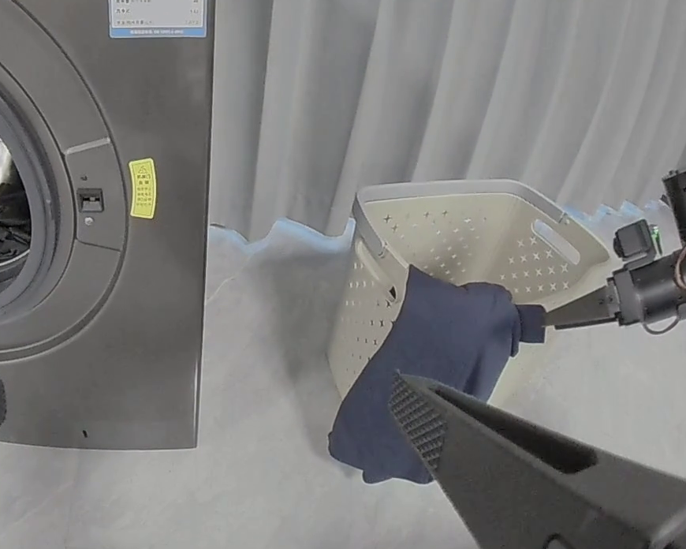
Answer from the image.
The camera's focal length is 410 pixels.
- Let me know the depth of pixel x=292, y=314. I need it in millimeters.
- 901 mm
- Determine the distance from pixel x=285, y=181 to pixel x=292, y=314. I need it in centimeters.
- 35.2 cm
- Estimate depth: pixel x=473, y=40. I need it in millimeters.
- 925 mm
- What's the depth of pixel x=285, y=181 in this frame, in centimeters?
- 103.6 cm
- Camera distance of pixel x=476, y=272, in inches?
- 34.8 in
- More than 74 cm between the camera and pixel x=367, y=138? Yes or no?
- Yes
